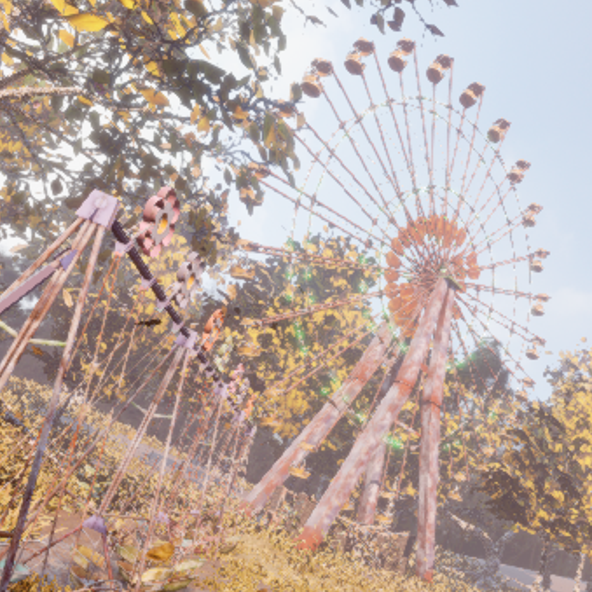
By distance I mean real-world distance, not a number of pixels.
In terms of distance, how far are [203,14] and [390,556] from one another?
140 feet

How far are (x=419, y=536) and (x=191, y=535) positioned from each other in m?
26.6

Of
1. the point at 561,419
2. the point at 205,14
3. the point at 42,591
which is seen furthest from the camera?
the point at 561,419

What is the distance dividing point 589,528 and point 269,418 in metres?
24.7

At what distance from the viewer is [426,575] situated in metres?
44.9

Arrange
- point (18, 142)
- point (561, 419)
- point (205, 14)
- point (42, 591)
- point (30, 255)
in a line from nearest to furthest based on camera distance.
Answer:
point (42, 591) < point (205, 14) < point (561, 419) < point (18, 142) < point (30, 255)

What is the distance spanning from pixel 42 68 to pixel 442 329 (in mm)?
36348

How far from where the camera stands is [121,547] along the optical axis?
15.7m

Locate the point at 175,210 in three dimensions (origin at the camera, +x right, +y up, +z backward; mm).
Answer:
(-1957, 1403, -10452)

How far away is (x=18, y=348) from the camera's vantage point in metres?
7.38

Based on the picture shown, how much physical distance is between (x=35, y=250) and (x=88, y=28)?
71029 millimetres

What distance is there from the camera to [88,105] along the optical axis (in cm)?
2509

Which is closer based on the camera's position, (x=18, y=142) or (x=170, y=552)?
(x=170, y=552)

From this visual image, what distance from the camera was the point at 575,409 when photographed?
4029 cm

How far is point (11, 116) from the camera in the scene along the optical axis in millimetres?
32355

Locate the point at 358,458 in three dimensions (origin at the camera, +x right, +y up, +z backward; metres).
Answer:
(5.00, -12.59, -41.62)

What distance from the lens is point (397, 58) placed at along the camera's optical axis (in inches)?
2014

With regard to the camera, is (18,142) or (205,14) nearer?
(205,14)

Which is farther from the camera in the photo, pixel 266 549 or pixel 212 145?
pixel 266 549

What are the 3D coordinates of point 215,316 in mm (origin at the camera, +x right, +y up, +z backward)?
(-1947, -646, -15279)

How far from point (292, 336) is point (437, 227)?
1720cm

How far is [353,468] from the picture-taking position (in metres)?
41.1

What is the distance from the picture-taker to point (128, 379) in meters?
51.9
